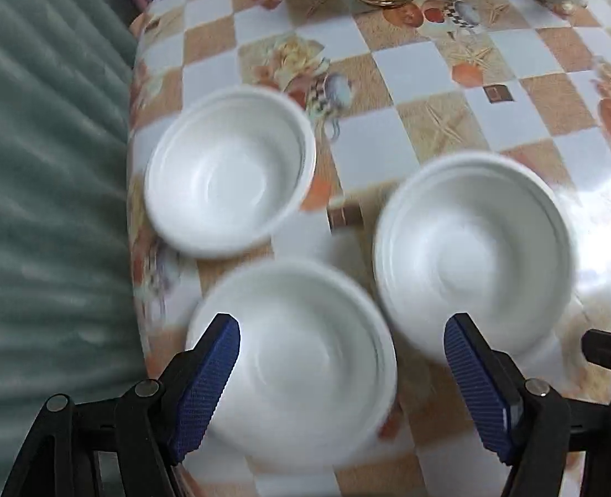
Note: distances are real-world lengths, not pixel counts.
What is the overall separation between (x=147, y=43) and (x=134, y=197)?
22.9 centimetres

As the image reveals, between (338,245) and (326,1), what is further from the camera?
(326,1)

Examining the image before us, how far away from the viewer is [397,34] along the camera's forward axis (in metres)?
0.282

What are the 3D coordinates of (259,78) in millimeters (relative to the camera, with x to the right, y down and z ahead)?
(-49, -166, 304)

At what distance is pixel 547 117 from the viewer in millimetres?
234

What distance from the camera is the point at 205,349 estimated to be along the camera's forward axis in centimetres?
9.4

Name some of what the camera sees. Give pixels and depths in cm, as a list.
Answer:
- white bowl (294, 360): 24.6 cm
- table (459, 119): 25.4 cm

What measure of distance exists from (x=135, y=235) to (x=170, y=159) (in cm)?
8.7

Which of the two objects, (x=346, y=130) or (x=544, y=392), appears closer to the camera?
(x=544, y=392)

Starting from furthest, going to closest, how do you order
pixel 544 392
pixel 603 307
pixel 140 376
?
pixel 140 376, pixel 603 307, pixel 544 392

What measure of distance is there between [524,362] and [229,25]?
1.479 ft

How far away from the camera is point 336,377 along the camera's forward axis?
229mm

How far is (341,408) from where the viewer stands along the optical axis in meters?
0.217

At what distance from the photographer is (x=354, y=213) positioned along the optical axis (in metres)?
0.260

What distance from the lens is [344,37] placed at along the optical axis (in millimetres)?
294

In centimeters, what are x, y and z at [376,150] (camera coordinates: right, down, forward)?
(5.7, -8.0, 26.5)

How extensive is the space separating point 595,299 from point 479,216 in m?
0.126

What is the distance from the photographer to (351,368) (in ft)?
0.732
